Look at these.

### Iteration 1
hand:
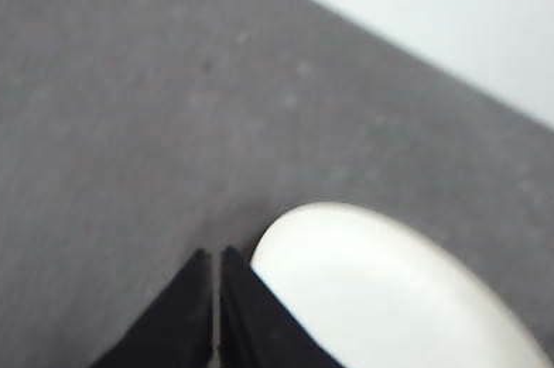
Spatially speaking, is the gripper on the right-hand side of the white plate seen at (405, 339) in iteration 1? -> Nope.

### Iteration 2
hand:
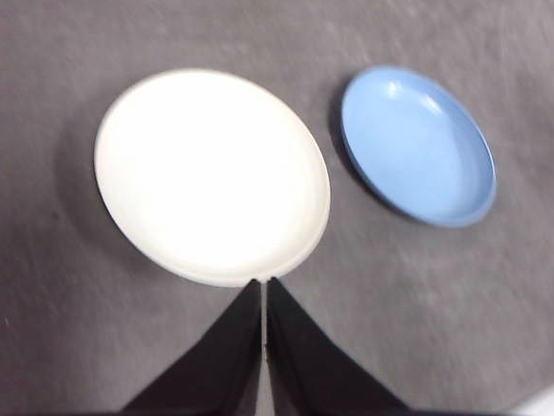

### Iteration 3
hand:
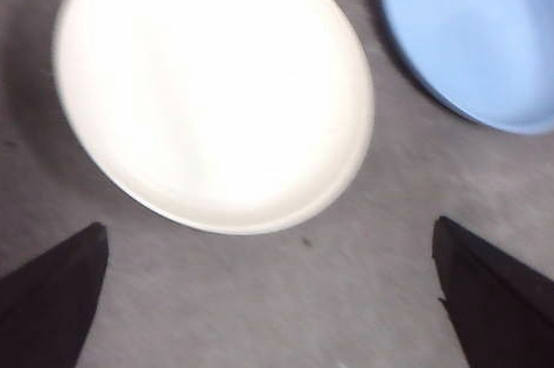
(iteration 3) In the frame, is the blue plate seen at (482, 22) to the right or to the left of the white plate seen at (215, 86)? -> right
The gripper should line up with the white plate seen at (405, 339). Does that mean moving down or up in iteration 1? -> down
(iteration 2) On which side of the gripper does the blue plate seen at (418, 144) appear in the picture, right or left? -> right
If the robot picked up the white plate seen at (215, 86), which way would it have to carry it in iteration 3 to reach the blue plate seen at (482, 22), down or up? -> up
